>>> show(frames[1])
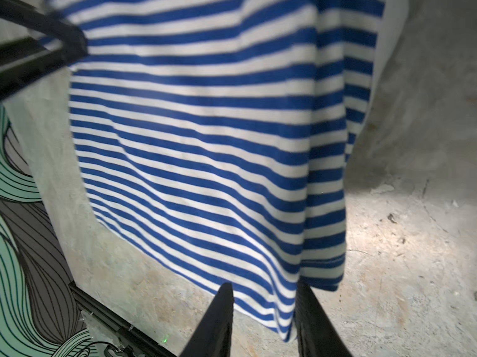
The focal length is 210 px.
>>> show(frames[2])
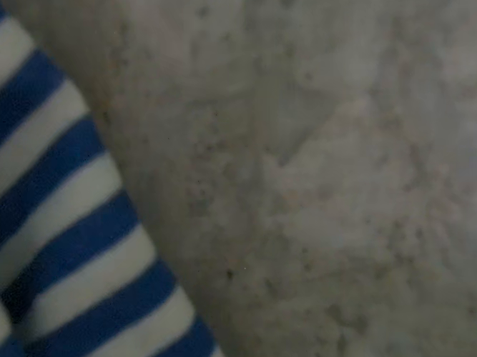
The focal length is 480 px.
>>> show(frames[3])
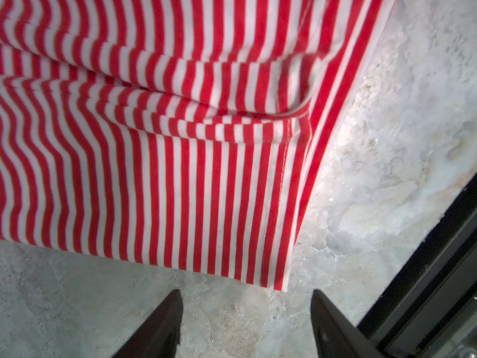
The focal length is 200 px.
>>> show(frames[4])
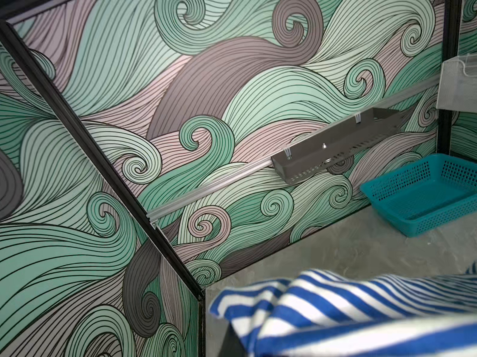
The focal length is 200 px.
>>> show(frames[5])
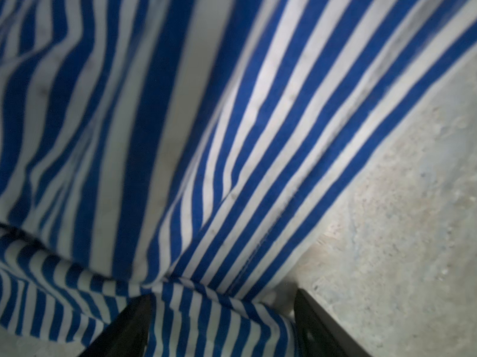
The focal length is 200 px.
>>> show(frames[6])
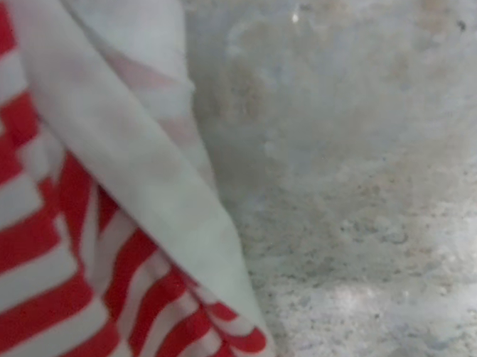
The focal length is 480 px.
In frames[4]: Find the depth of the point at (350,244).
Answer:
I'd say 72.1 cm.
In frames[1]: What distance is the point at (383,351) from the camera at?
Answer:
Maybe 13.8 cm.
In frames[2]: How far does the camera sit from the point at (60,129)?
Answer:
It's 6.2 cm away.
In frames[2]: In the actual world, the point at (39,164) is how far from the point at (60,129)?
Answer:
Close to 0.6 cm.
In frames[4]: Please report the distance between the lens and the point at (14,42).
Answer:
It's roughly 51.6 cm from the lens.
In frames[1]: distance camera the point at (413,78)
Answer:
Around 8.6 cm.
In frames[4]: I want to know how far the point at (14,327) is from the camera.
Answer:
It's about 29.2 cm away.
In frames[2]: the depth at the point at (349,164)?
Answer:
Approximately 6.4 cm.
